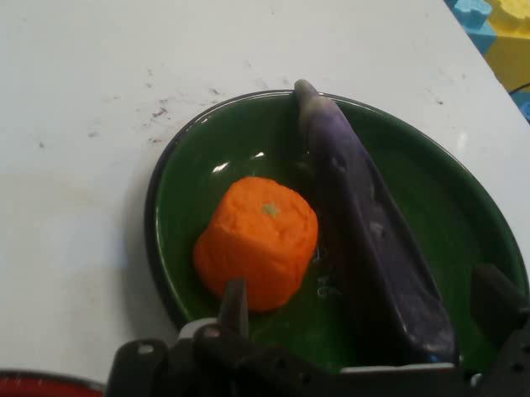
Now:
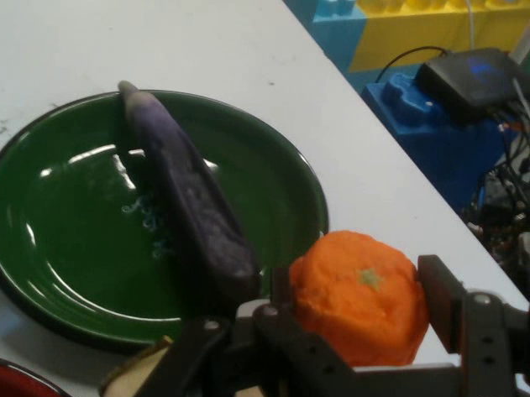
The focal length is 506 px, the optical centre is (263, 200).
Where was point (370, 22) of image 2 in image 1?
[499, 40]
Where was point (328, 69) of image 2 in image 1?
[502, 95]
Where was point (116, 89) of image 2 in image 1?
[277, 83]
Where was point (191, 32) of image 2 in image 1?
[354, 29]
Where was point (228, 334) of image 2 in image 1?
on the gripper
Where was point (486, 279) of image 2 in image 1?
out of view
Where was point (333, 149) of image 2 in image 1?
[510, 194]
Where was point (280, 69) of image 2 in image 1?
[449, 87]
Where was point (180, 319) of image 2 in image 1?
hidden
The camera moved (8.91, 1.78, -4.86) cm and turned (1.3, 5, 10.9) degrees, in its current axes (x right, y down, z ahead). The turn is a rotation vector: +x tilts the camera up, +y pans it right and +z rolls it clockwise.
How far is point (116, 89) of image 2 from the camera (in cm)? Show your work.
Match in image 1: (277, 83)
Lens distortion: small
Corrected for the turn = (277, 83) rotated by (-1.3, -5, -10.9) degrees = (212, 98)
Parallax in x = 212 - 116 = 96 px
Pixels from centre = 212 - 263 = -51 px
Depth = (focal length * move right - pixels from centre * move ahead) / parallax = (506 * 8.91 - (-51) * (-4.86)) / 96 = (4508.46 - 247.86) / 96 = 4260.6 / 96 = 44.4 cm
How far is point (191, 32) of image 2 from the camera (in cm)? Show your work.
Match in image 1: (354, 29)
Lens distortion: small
Corrected for the turn = (354, 29) rotated by (-1.3, -5, -10.9) degrees = (277, 33)
Parallax in x = 277 - 191 = 86 px
Pixels from centre = 277 - 263 = 14 px
Depth = (focal length * move right - pixels from centre * move ahead) / parallax = (506 * 8.91 - 14 * (-4.86)) / 86 = (4508.46 - (-68.04)) / 86 = 4576.5 / 86 = 53.2 cm
